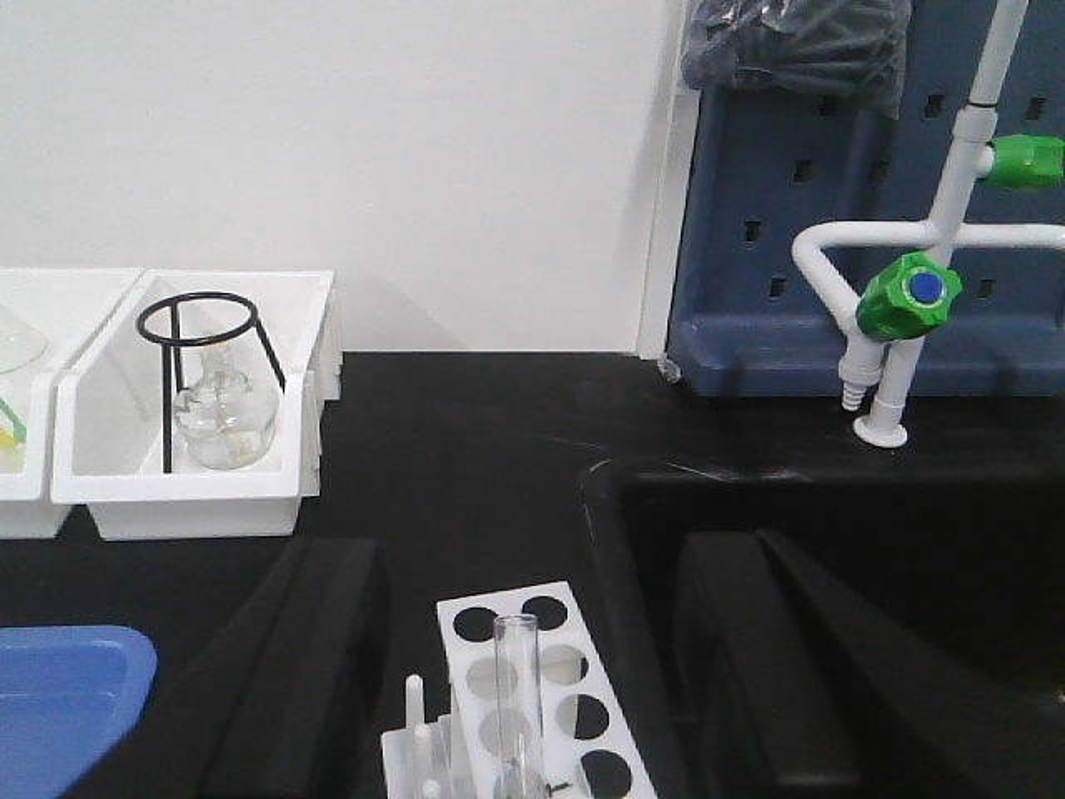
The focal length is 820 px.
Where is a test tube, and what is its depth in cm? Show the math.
Pixel: (520, 708)
Edge pixels: (499, 706), (542, 706)
Span in pixels = 542 - 499 = 43 px
Physical span ≈ 1.9 cm
Depth = focal length * physical span / span in pixels = 820 * 1.9 / 43 = 36.2 cm
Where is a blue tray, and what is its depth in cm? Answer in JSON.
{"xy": [75, 683], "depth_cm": 46.1}
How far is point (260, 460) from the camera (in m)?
0.650
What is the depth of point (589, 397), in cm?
75.9
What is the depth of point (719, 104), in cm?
68.7
